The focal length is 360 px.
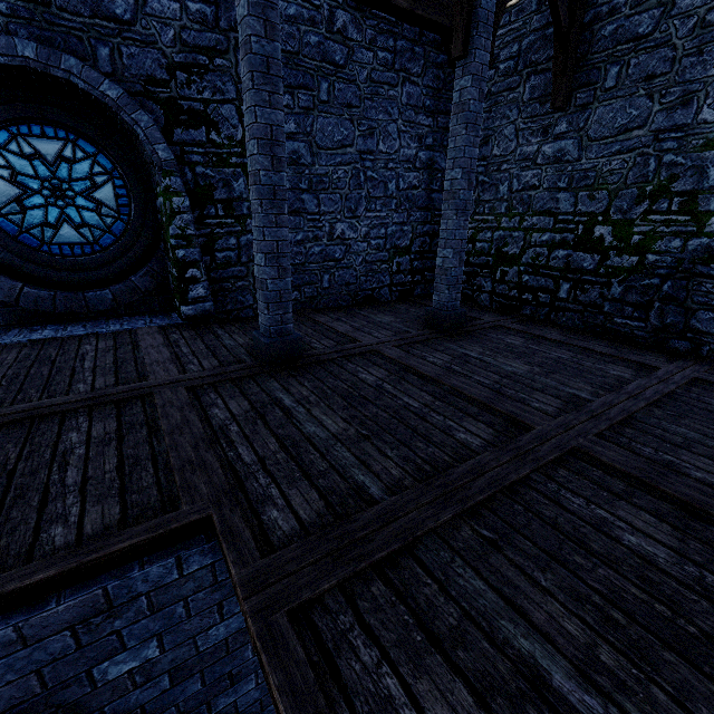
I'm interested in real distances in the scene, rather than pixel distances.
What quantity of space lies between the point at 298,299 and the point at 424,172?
4.38 m

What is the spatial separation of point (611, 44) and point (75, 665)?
9742 millimetres

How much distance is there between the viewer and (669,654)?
1632mm

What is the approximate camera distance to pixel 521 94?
7.16 meters

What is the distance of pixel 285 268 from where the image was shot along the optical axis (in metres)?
4.54

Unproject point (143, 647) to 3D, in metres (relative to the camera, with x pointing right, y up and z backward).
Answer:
(-1.36, -1.85, -2.27)

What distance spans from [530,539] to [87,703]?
114 inches

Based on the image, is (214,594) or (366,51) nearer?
(214,594)

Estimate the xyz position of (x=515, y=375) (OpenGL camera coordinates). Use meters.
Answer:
(2.09, -0.24, -4.69)

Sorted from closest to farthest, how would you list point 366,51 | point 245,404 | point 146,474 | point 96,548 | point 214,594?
point 96,548, point 214,594, point 146,474, point 245,404, point 366,51

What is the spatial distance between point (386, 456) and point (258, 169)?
3.43 metres

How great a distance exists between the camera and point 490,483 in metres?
2.65

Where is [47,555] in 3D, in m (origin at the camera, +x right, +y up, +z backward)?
(-1.78, -1.14, -2.05)

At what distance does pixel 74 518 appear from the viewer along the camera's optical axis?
7.57 feet

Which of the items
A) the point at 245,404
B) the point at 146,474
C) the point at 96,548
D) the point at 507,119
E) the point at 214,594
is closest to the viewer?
the point at 96,548

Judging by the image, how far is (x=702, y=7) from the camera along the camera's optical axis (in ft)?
16.2

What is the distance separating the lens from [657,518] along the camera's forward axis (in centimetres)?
241

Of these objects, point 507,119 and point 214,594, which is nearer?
point 214,594

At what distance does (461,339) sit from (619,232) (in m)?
3.32

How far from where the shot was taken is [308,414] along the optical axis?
3.62 meters

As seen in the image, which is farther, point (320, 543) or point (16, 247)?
point (16, 247)

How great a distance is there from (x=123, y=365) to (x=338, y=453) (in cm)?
345

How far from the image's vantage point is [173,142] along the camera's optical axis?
5.77 m
